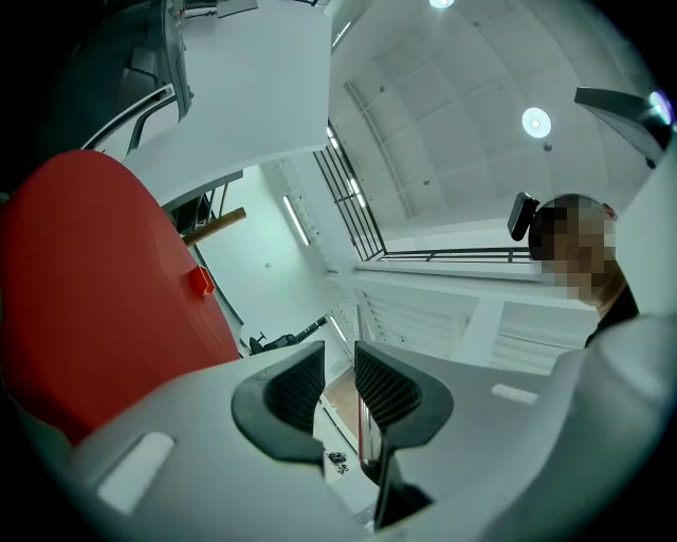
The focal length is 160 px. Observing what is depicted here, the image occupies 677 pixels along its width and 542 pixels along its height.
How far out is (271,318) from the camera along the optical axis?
3.891 m

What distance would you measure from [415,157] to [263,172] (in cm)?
424.8

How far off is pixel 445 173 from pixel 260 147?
4666 mm

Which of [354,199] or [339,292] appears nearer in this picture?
[354,199]

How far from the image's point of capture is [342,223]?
3255 mm

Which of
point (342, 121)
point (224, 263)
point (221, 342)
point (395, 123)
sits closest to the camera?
point (221, 342)

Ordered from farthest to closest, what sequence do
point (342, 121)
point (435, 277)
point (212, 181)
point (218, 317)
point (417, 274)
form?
point (342, 121) → point (417, 274) → point (435, 277) → point (212, 181) → point (218, 317)

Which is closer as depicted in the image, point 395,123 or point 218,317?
point 218,317

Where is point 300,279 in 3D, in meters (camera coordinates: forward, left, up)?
(4.204, 1.069, -0.332)

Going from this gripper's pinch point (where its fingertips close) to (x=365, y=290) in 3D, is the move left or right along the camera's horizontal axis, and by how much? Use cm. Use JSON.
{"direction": "right", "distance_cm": 48.3}

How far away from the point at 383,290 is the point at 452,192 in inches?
143.09

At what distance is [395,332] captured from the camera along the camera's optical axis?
3.321m

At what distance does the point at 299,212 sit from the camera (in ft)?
12.146

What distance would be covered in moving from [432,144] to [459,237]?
2695 millimetres

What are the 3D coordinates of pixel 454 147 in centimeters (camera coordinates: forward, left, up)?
(302.1, -292.6, 309.9)

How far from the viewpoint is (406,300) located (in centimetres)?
220.1

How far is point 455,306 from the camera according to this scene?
1.508 m

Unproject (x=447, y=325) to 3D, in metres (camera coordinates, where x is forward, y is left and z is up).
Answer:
(1.984, -1.546, -0.838)

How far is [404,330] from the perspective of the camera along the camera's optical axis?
2963mm

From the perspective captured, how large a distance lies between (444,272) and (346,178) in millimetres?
3135

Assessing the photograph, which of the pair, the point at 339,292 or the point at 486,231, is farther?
the point at 339,292

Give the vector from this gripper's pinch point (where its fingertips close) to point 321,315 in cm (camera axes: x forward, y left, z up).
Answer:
(453.6, 59.9, -139.6)

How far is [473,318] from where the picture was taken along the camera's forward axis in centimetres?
103.4

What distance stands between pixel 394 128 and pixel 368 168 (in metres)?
1.712

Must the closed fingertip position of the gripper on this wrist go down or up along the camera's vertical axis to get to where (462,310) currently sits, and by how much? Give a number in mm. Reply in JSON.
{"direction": "down", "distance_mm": 413}

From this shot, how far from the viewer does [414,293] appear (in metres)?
1.988

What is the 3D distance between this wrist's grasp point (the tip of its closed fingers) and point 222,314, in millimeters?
1054
